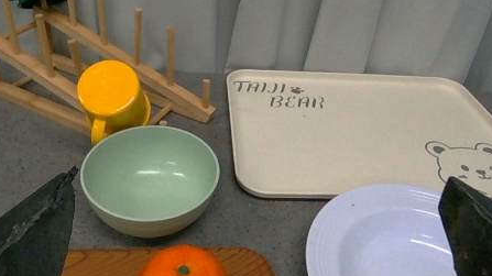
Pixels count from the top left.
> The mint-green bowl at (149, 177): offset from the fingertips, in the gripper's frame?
It's 81 millimetres to the left, 243 millimetres down and 308 millimetres forward.
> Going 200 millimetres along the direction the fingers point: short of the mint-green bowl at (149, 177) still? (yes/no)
yes
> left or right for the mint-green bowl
Left for the mint-green bowl.
